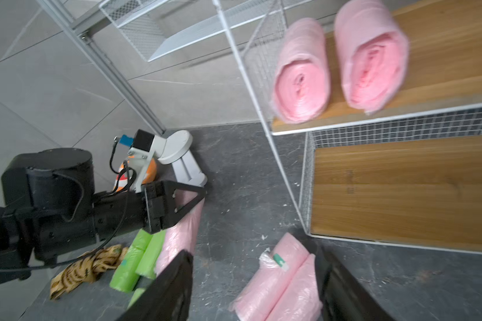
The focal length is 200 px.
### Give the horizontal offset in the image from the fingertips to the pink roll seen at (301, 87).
About 3.8 centimeters to the right.

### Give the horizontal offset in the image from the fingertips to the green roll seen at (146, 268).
About 22.4 centimeters to the left.

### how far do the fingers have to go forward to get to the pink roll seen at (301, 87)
11.5 centimeters ahead.

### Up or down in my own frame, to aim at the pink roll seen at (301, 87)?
It has to go up to point at the pink roll seen at (301, 87).

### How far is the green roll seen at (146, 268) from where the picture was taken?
I'd estimate 39.3 centimeters.

